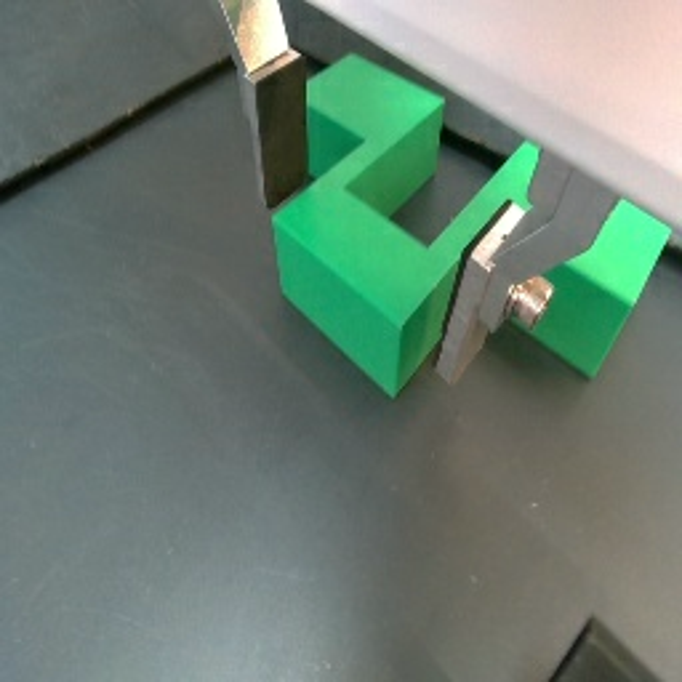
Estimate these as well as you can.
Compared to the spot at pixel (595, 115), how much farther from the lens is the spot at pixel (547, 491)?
7.5 cm
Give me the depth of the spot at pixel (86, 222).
20.5 cm
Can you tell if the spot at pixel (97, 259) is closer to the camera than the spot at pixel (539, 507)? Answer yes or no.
no
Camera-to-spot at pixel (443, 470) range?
13.8 cm
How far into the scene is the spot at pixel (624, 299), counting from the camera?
13.1 cm
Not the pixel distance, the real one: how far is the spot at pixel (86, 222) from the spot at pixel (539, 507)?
21.8 cm
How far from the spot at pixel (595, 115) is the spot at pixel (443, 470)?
9.7 cm
